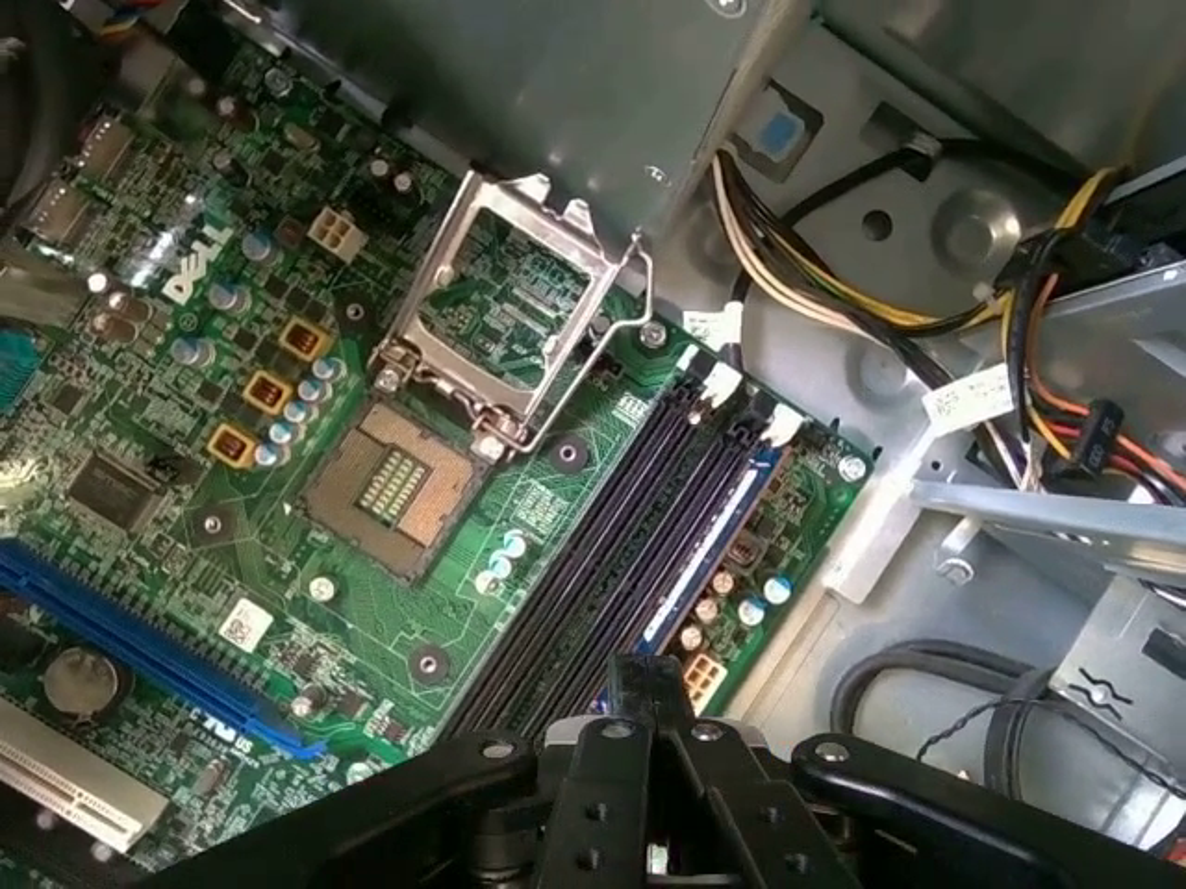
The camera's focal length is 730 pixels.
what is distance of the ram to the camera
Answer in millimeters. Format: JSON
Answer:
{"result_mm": 192}
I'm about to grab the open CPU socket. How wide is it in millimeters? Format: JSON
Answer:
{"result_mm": 41}
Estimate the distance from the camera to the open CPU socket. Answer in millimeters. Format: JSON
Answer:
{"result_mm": 214}
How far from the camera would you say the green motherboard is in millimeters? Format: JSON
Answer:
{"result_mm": 211}
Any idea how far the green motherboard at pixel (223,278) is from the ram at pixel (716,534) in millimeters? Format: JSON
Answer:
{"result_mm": 158}
